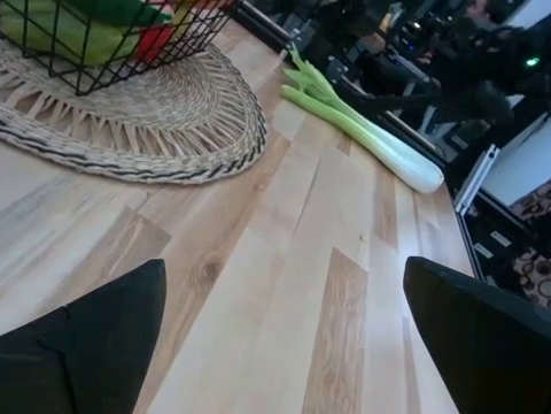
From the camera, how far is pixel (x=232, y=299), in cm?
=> 25.8 cm
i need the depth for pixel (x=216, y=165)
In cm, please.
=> 34.1 cm
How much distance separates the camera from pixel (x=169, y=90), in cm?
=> 38.2 cm
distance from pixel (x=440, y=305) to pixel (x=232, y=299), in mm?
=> 186 mm
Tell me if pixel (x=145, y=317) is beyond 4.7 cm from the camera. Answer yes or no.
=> Yes
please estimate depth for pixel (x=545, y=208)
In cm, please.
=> 313.5 cm
